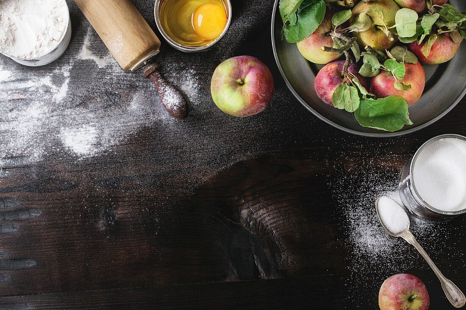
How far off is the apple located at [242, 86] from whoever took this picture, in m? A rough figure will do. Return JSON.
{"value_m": 0.55}

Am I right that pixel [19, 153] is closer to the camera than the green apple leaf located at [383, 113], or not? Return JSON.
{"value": false}

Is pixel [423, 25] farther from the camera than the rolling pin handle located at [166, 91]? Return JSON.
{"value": false}

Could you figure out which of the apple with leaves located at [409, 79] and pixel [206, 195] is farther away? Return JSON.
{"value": "pixel [206, 195]"}

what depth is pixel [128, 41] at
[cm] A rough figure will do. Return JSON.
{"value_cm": 55}

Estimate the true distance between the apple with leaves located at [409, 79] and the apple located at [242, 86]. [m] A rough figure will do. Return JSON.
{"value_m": 0.19}

